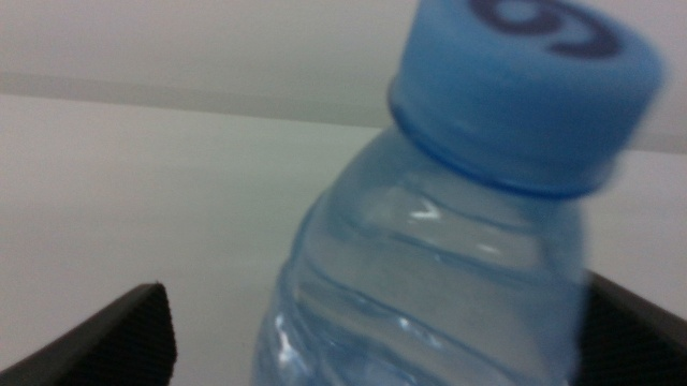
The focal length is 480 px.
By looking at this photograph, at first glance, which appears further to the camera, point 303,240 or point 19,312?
point 303,240

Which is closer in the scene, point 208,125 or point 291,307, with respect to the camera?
point 291,307

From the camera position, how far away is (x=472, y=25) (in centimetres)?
34.6

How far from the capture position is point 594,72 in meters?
0.36

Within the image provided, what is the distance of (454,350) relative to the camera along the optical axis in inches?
8.08

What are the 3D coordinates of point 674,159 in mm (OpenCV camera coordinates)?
(258, -27, 371)

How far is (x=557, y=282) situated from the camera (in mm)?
250

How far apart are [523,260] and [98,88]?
0.31 meters

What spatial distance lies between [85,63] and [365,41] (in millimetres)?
197

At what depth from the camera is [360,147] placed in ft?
1.03

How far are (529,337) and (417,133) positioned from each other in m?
0.18

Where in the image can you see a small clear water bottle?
[451, 257]

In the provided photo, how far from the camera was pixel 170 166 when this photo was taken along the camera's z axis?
0.867 ft

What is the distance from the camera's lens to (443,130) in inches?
14.33

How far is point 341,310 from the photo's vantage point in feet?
0.69

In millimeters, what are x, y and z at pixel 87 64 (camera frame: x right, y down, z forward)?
(-172, -90, 338)

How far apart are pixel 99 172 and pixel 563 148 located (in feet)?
1.00

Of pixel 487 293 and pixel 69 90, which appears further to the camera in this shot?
pixel 69 90
